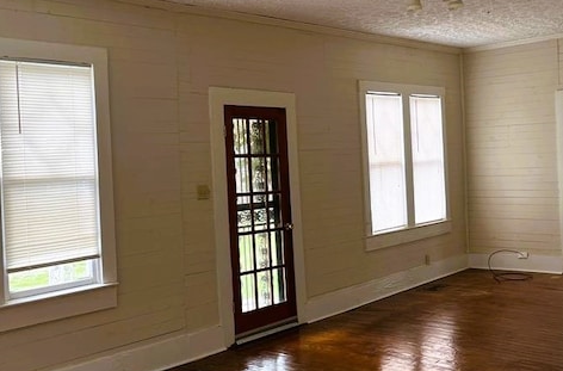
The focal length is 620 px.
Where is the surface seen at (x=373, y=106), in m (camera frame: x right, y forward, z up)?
(0.98, 6.70, 0.84)

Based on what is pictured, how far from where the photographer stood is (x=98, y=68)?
4160mm

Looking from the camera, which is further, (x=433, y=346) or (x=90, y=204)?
(x=433, y=346)

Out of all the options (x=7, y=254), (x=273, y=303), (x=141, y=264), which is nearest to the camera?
(x=7, y=254)

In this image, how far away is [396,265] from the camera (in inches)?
273

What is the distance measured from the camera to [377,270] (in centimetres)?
666

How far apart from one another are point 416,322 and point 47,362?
3.23 m

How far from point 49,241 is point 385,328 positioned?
3.01 m

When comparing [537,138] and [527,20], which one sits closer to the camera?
[527,20]

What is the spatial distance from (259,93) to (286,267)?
157cm

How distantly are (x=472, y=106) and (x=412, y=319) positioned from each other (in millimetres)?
3517

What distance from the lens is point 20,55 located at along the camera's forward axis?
3760 millimetres

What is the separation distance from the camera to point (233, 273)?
5093 mm

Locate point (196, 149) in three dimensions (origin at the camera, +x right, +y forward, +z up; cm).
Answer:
(-67, 484, 28)

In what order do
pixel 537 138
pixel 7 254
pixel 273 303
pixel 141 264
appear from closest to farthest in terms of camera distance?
pixel 7 254 → pixel 141 264 → pixel 273 303 → pixel 537 138

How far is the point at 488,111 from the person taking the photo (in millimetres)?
8029

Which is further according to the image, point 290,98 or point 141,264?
point 290,98

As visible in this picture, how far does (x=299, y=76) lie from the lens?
5.81m

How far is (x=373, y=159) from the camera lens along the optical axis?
6660mm

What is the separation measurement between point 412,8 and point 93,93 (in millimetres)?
2296

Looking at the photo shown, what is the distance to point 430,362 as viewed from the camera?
4494 mm

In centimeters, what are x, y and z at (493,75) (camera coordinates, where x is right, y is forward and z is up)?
(265, 795, 137)

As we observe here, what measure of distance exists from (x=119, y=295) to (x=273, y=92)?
2.28 meters
